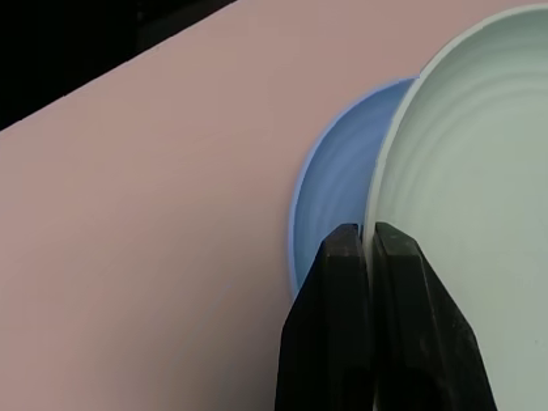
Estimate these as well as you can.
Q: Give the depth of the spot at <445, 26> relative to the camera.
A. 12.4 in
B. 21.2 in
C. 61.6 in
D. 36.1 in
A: A
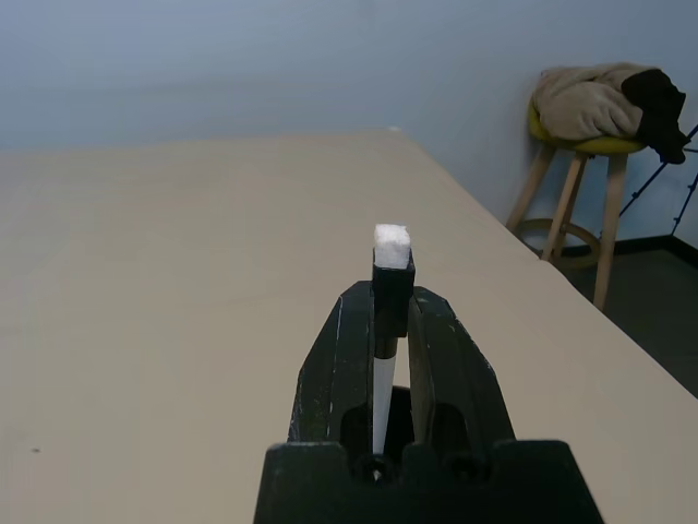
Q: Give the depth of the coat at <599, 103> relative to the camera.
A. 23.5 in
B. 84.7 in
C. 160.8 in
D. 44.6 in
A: D
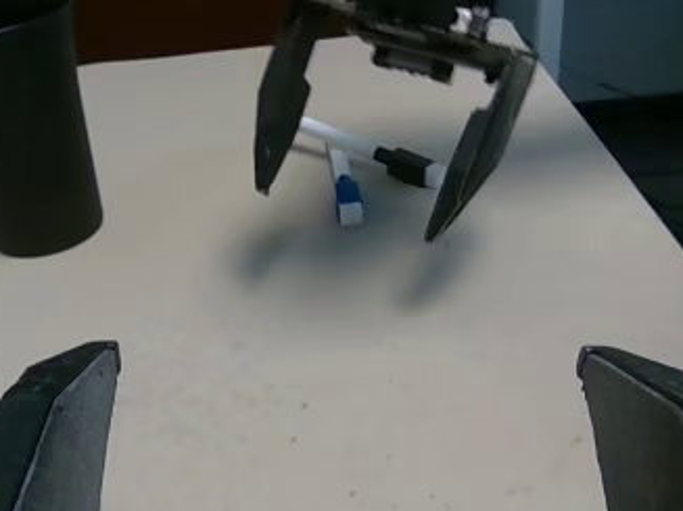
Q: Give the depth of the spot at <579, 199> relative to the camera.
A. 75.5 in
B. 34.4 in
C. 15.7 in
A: C
